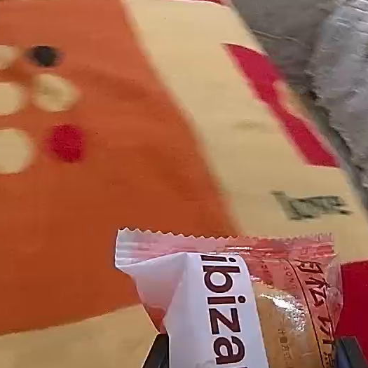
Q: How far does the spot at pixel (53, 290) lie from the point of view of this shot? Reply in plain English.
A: The camera is 21.2 cm from the spot at pixel (53, 290).
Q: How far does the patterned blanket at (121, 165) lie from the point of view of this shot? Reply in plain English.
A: The camera is 27.4 cm from the patterned blanket at (121, 165).
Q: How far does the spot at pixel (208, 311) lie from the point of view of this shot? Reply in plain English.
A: The camera is 10.2 cm from the spot at pixel (208, 311).
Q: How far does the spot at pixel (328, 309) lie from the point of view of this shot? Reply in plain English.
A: The camera is 11.1 cm from the spot at pixel (328, 309).
